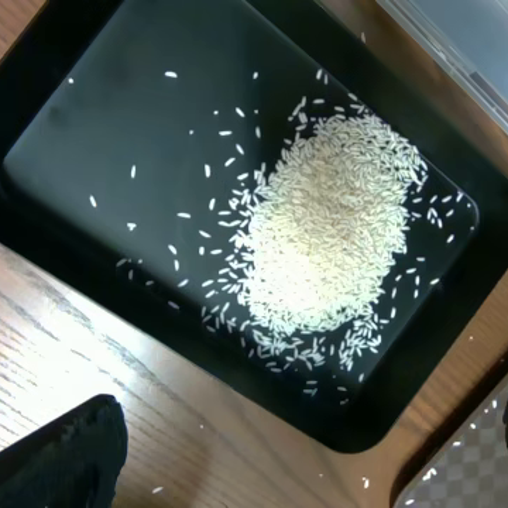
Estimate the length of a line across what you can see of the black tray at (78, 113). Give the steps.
Actual size ≈ 27.7 cm
Edge pixels: (20, 37), (470, 318)
Size in the image = √((470 − 20)² + (318 − 37)²) = 531 px
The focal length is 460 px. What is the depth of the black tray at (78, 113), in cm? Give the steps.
Distance from the camera = focal length × actual size / size in the image = 460 × 27.7 / 531 = 24.0 cm
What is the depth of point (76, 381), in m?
0.267
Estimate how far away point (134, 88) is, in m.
0.250
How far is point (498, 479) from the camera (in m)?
0.335
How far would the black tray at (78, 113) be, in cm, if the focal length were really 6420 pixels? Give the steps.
Distance from the camera = focal length × actual size / size in the image = 6420 × 27.7 / 531 = 334.9 cm
